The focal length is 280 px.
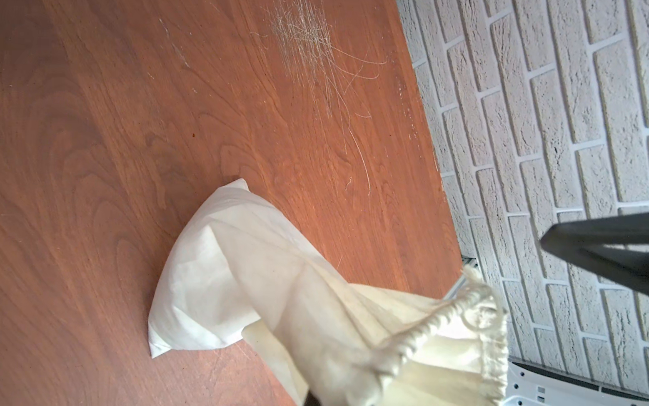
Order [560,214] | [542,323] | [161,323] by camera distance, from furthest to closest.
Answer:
[542,323], [560,214], [161,323]

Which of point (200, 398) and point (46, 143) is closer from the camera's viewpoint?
point (46, 143)

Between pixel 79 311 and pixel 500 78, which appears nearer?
pixel 79 311

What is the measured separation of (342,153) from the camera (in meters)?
0.47

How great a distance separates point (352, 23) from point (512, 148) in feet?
1.32

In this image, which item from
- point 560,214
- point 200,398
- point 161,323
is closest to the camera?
point 161,323

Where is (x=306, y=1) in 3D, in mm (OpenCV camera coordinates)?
(-28, -304, 455)

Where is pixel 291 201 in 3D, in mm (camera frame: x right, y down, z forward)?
(-46, -2, 403)

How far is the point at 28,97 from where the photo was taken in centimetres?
25.7

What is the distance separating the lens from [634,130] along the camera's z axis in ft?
1.41

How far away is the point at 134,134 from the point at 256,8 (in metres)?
0.23

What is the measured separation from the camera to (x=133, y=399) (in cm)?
27.8

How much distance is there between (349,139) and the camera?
0.48 metres

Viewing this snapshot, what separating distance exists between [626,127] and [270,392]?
0.66m

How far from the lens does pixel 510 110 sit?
548 mm

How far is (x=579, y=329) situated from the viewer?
1.910 feet

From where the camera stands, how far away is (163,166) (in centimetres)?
31.2

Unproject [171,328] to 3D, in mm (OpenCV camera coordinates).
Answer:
(-120, 92, 229)

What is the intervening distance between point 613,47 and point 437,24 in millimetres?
307

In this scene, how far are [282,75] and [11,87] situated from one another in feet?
0.89

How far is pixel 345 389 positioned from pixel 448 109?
679 millimetres

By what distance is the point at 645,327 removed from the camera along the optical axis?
0.50 meters
